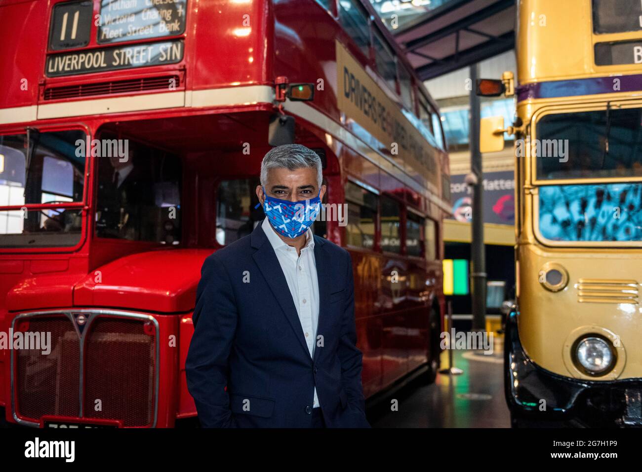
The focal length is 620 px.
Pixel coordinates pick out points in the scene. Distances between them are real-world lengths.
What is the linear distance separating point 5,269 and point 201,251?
4.81 ft

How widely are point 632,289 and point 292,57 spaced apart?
9.48ft

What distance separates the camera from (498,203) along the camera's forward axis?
879 inches

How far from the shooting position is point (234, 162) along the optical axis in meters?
5.55

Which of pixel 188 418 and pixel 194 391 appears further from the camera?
pixel 188 418

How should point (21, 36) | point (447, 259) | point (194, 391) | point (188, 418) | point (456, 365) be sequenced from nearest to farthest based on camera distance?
point (194, 391) → point (188, 418) → point (21, 36) → point (456, 365) → point (447, 259)

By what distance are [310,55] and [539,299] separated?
2550 mm

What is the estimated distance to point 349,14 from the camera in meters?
6.03

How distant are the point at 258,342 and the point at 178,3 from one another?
3189 millimetres

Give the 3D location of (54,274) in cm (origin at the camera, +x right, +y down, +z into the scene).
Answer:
(-192, 28, 443)

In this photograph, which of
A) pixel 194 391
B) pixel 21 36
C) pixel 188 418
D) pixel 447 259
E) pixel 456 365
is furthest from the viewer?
pixel 447 259

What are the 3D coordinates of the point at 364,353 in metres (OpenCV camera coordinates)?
(0.41, 1.11, 5.81)

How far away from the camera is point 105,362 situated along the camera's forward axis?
4.13 metres

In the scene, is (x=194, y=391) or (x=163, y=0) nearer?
(x=194, y=391)

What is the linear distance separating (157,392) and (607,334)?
293 cm

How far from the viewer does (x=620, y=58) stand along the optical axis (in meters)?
4.39

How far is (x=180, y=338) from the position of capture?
400 centimetres

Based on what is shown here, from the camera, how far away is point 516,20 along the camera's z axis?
4.83 metres

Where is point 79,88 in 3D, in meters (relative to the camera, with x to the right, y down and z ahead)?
(-1.82, -1.11, 4.64)

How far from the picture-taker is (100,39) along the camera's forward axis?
465 centimetres

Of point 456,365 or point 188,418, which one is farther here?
point 456,365

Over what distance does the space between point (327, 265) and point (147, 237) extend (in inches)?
113

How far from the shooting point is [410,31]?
45.3 feet
